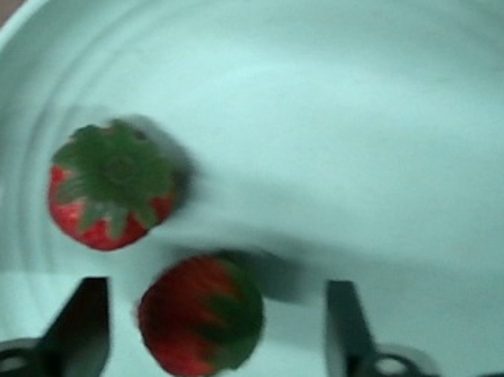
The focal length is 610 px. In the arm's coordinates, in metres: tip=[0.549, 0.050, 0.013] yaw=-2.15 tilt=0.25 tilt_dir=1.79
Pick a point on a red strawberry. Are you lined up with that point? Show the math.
Red strawberry: pixel (203, 308)
Spot straight below the gripper: (216, 332)
Gap right in the image ≈ -0.002 m
Gap up in the image ≈ 0.011 m
Image right, in the arm's axes = (cos(yaw), sin(yaw)) = (cos(-2.15), sin(-2.15)) = (-0.547, -0.837)
Image up, in the arm's axes = (-sin(yaw), cos(yaw)) = (0.837, -0.547)
Move = gap right × image right + gap up × image up = -0.002 × (-0.547, -0.837) + 0.011 × (0.837, -0.547) = (0.010, -0.004) m
New position = tip + move = (0.549, 0.050) + (0.010, -0.004) = (0.559, 0.046) m
Distance to move = √(0.010² + (-0.004)²) = 0.011 m
Lined up (within 0.02 m)? 0.011 < 0.02, so yes
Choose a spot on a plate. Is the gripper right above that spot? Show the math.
Plate: pixel (412, 112)
Spot straight below the gripper: (216, 332)
Gap right in the image ≈ 0.049 m
Gap up in the image ≈ 0.060 m
Image right, in the arm's axes = (cos(yaw), sin(yaw)) = (cos(-2.15), sin(-2.15)) = (-0.547, -0.837)
Image up, in the arm's axes = (-sin(yaw), cos(yaw)) = (0.837, -0.547)
Move = gap right × image right + gap up × image up = 0.049 × (-0.547, -0.837) + 0.060 × (0.837, -0.547) = (0.023, -0.074) m
New position = tip + move = (0.549, 0.050) + (0.023, -0.074) = (0.572, -0.024) m
Distance to move = √(0.023² + (-0.074)²) = 0.077 m
Lined up (within 0.02 m)? 0.077 ≥ 0.02, so no
